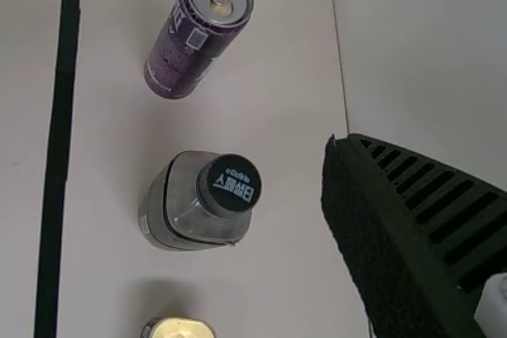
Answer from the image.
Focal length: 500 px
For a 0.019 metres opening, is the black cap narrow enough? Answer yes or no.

no

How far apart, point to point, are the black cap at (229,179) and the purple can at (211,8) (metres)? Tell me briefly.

Somewhere around 0.135 metres.

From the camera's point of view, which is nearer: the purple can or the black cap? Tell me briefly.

Pretty sure it's the black cap.

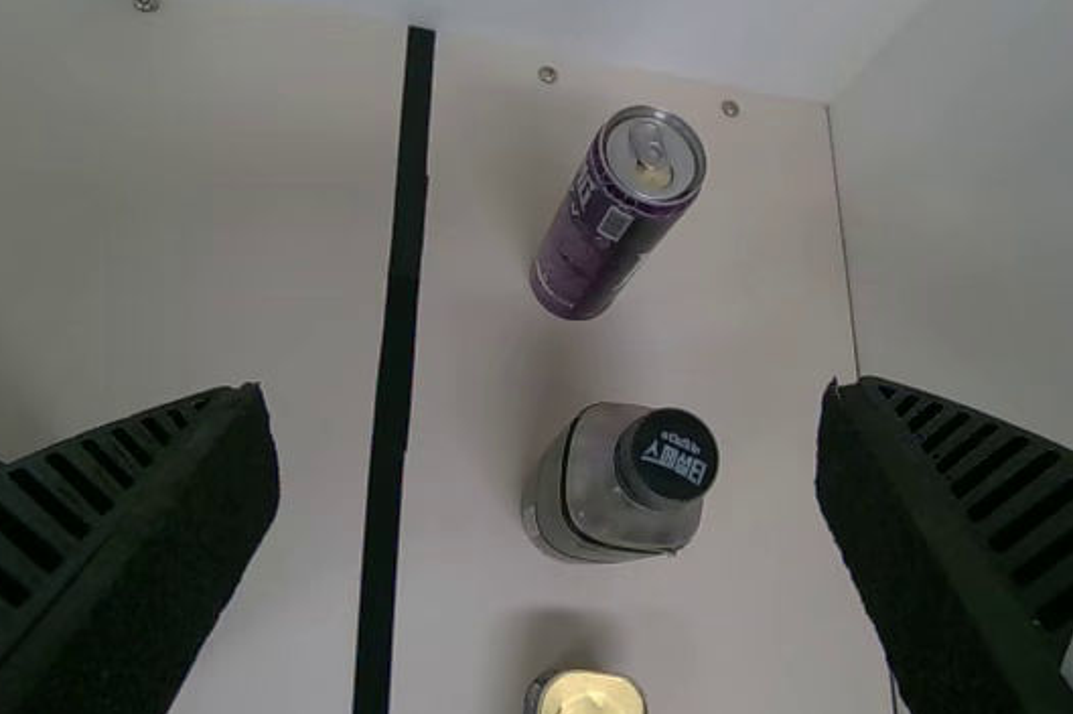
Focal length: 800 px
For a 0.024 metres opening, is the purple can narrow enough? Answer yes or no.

no

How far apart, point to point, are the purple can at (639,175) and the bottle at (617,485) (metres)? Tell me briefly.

Somewhere around 0.146 metres.

